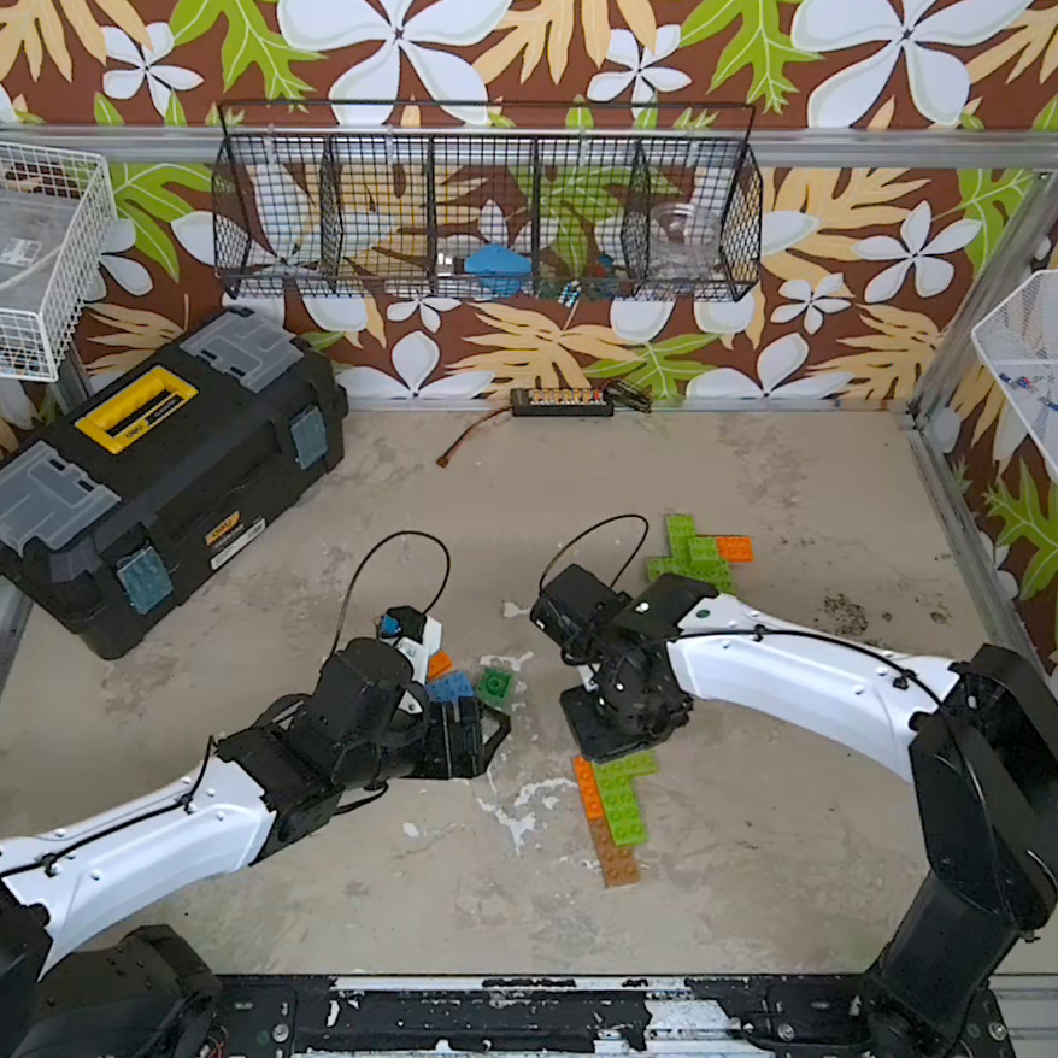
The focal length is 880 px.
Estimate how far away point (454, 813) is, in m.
0.88
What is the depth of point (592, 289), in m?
0.96
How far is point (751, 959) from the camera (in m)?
0.80
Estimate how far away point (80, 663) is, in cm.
97.9
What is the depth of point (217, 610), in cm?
102.9
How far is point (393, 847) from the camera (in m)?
0.86
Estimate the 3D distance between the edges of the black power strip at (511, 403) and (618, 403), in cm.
14.8
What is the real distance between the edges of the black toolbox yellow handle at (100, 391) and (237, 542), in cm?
22.5
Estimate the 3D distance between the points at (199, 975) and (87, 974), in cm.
12.2
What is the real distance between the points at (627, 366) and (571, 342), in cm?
9.3
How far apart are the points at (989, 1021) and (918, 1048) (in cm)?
15.3
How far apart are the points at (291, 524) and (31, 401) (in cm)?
38.1
